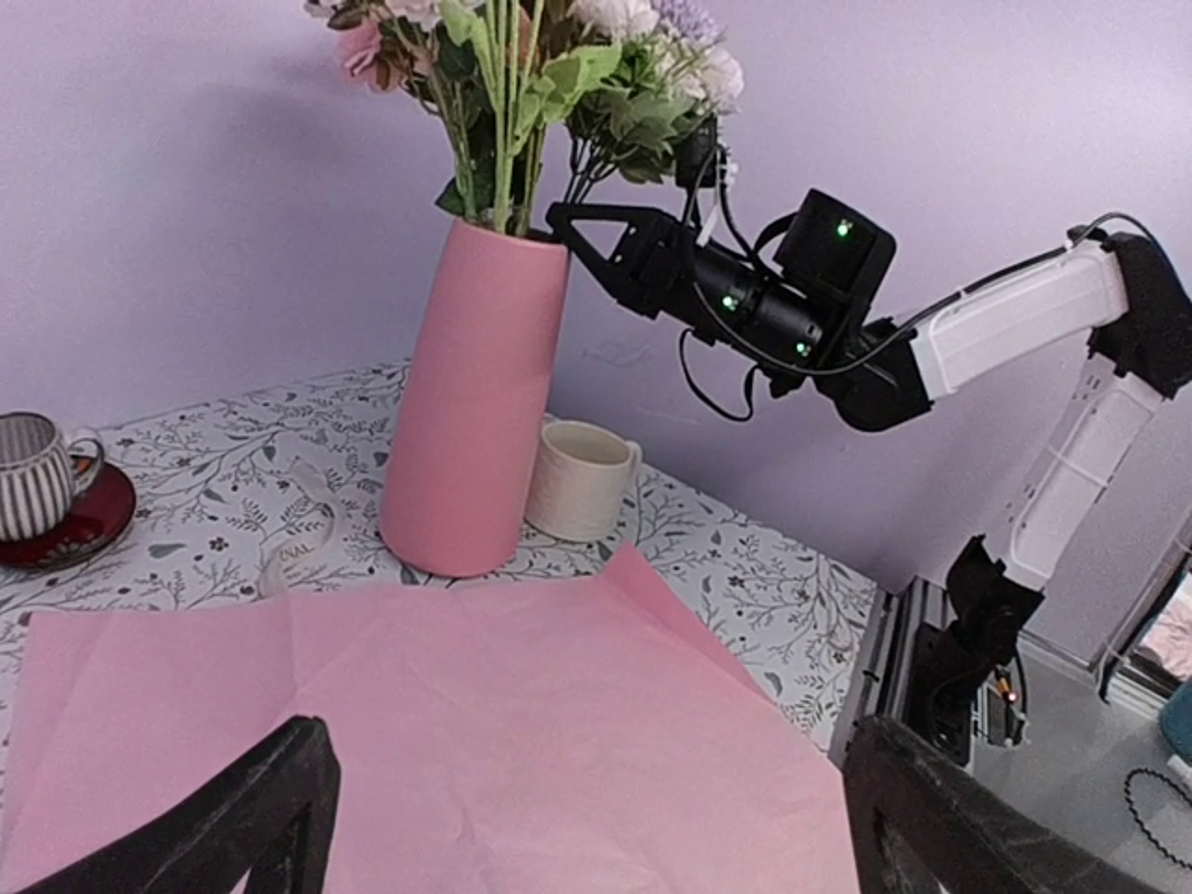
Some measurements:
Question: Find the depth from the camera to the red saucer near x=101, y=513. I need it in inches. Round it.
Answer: 16 inches.

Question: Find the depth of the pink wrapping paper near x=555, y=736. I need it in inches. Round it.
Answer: 15 inches.

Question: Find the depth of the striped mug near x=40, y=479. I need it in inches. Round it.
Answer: 13 inches.

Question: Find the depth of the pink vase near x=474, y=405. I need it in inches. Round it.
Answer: 17 inches.

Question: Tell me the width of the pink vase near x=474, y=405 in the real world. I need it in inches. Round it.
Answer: 4 inches.

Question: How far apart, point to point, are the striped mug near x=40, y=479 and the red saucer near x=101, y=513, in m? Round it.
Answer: 0.07 meters.

